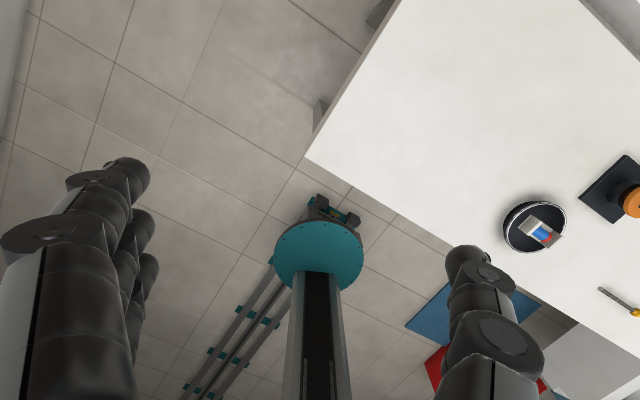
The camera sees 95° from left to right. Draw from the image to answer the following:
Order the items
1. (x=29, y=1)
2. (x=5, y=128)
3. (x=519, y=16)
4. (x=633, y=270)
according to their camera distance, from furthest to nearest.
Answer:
(x=5, y=128) > (x=29, y=1) > (x=633, y=270) > (x=519, y=16)

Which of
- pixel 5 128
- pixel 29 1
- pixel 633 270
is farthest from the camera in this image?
pixel 5 128

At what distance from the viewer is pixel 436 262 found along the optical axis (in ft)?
5.646

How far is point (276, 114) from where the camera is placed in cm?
135.7

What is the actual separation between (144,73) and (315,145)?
1.141 metres

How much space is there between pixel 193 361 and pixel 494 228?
2.157 metres

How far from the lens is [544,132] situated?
1.799 ft

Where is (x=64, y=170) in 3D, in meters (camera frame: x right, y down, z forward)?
(-1.267, -0.146, 1.449)

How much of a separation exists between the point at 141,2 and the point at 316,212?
113.3 centimetres

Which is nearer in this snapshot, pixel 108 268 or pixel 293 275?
pixel 108 268

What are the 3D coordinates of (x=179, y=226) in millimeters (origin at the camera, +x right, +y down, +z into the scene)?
(-765, 144, 1590)

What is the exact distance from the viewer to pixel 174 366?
2.046 meters

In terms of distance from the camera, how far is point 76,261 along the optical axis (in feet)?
0.189

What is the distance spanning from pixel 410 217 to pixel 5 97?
5.844 ft

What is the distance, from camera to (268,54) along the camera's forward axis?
1254mm

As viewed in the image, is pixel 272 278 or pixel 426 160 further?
pixel 272 278

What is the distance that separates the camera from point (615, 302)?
72.7cm

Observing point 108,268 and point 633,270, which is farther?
point 633,270

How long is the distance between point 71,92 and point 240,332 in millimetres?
1598

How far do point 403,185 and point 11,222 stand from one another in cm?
206.7

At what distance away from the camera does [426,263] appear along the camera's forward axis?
5.651ft

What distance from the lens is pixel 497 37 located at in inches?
18.97

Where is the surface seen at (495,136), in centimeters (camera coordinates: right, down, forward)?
(33.0, -12.0, 55.0)
